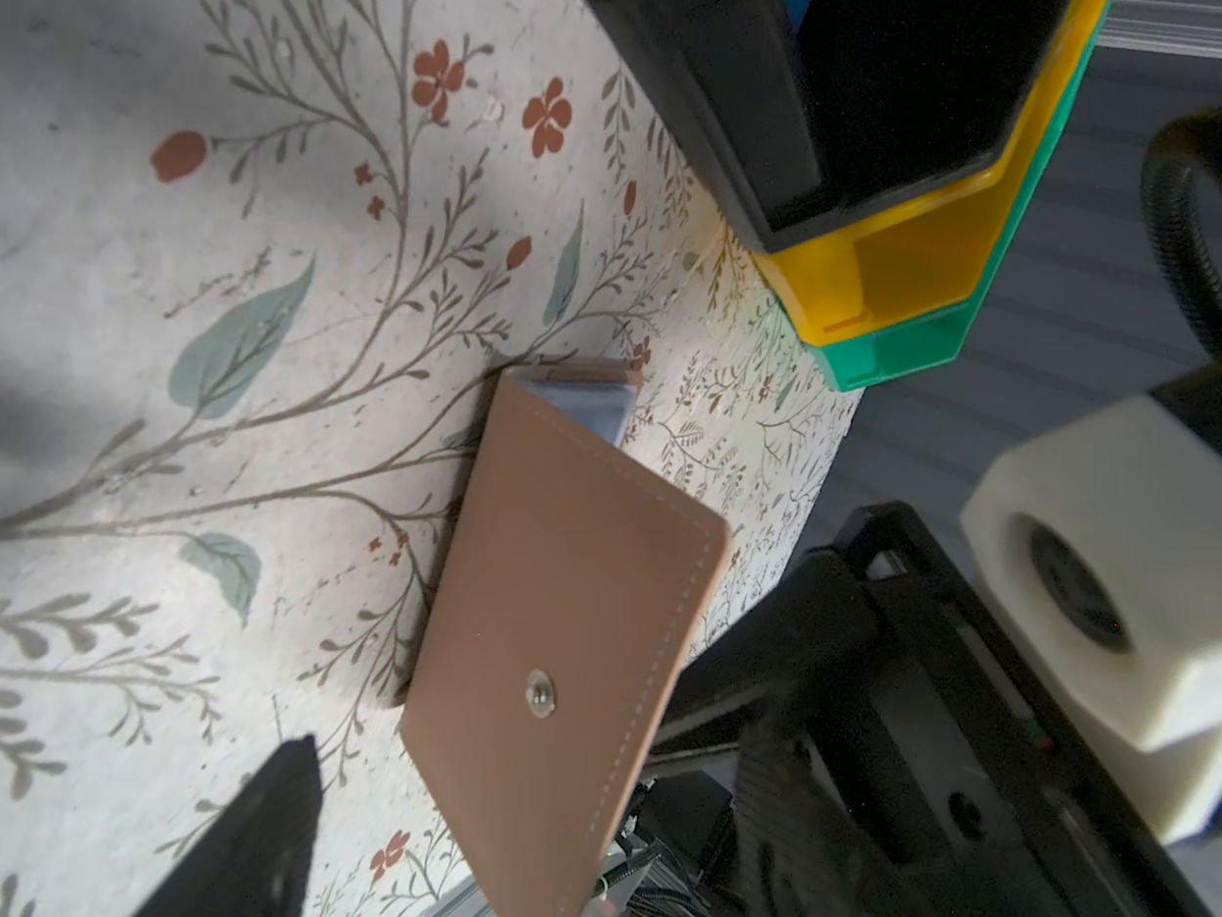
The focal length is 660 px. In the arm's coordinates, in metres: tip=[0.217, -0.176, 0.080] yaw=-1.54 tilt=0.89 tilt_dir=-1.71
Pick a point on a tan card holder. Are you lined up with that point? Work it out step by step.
Tan card holder: pixel (587, 558)
Going straight down, the gripper lands at: (248, 543)
Offset right in the picture ≈ 0.048 m
Offset up in the picture ≈ -0.011 m
Picture right, in the arm's axes = (cos(yaw), sin(yaw)) = (cos(-1.54), sin(-1.54)) = (0.031, -1.000)
Picture up, in the arm's axes = (-sin(yaw), cos(yaw)) = (1.000, 0.031)
Move = offset right * picture right + offset up * picture up = 0.048 * (0.031, -1.000) + (-0.011) * (1.000, 0.031) = (-0.010, -0.048) m
Target = tip + move = (0.217, -0.176) + (-0.010, -0.048) = (0.207, -0.224) m
Distance to move = sqrt((-0.010)^2 + (-0.048)^2) = 0.049 m
Lined up (within 0.02 m)? 0.049 >= 0.02, so no
